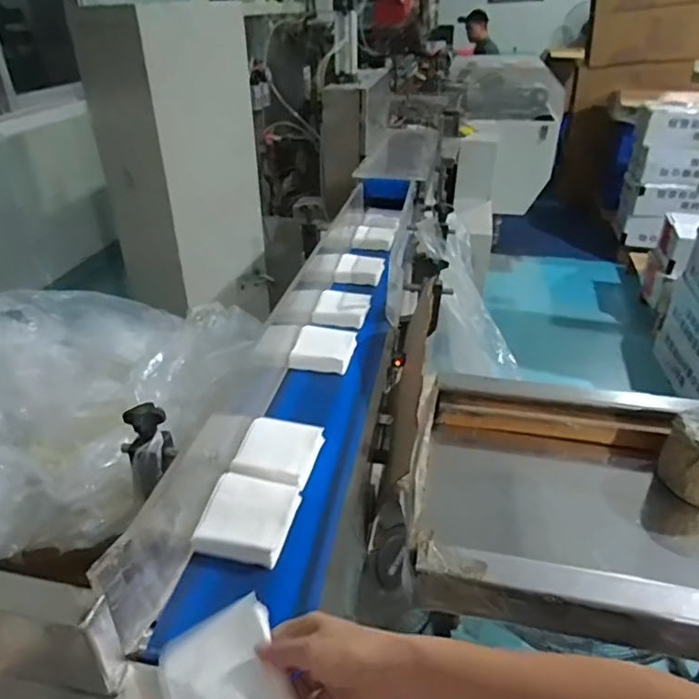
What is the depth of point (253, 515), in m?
0.60
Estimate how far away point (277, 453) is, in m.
0.68
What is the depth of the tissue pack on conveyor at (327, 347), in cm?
91.7
